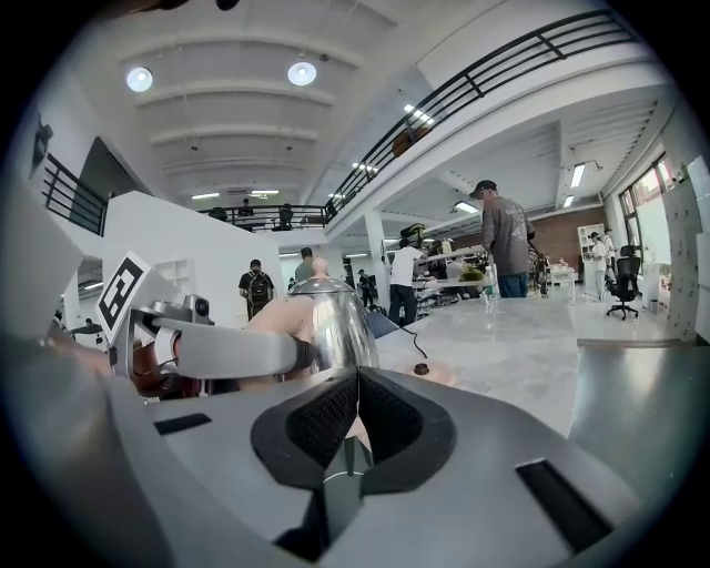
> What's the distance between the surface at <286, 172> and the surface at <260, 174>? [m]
roughly 1.160 m
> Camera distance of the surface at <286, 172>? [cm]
Roughly 619.9 cm.
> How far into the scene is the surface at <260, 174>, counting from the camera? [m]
Roughly 5.859 m from the viewpoint.
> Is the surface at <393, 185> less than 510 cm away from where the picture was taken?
Yes
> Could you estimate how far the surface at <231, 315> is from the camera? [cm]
241.0 cm from the camera.
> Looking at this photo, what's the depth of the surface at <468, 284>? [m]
Approximately 2.014 m.
